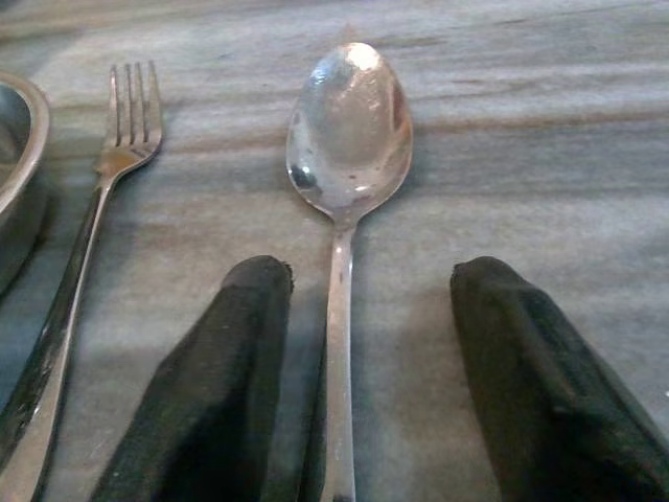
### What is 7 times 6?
42

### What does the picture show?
A metal spoon lies between two dark gripper fingers on a grey streaked surface, with a fork and part of a metal bowl to the left.

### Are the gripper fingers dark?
Yes, they are.

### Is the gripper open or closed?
It's open.

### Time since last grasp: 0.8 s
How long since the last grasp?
It has been 0.8 s since the last grasp.

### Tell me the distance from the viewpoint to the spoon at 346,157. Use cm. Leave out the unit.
13.3

